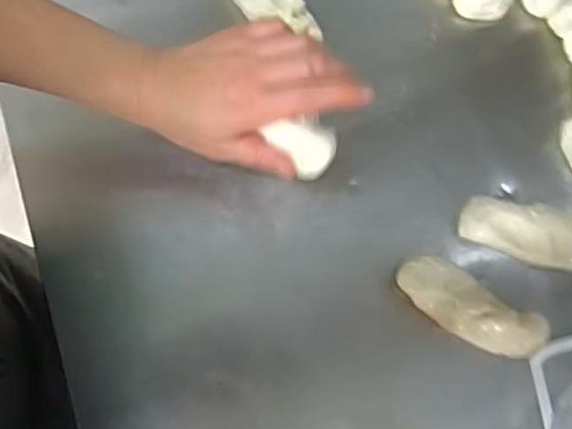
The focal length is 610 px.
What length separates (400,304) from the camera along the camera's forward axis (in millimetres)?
498

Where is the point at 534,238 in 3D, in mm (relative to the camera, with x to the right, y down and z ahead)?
(196, 19, 478)

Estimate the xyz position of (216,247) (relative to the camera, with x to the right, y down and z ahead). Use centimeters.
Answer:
(-5.8, 2.7, 51.1)

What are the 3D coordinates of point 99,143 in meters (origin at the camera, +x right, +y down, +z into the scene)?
(-0.187, -0.072, 0.612)

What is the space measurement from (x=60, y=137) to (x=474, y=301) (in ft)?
1.358

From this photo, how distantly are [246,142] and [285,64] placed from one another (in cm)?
5.7

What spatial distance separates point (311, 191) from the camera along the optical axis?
1.649ft

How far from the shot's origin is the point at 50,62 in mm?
372

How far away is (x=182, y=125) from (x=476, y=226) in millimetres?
245

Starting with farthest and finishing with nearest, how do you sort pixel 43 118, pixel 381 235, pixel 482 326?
pixel 43 118 > pixel 381 235 > pixel 482 326

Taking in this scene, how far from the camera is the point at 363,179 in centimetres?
51.0

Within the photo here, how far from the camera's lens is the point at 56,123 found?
0.594m

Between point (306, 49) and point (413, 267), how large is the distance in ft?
0.623

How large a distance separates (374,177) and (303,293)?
0.376 feet

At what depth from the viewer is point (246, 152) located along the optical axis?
412mm

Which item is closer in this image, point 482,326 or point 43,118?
point 482,326

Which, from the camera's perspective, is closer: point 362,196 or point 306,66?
point 306,66

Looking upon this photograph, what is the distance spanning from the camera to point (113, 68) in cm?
38.6

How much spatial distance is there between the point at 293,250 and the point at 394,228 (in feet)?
0.279

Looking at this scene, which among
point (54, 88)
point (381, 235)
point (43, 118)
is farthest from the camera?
point (43, 118)

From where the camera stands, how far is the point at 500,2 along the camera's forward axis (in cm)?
52.4

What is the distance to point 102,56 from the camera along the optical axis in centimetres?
38.2

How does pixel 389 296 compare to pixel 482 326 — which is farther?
pixel 389 296
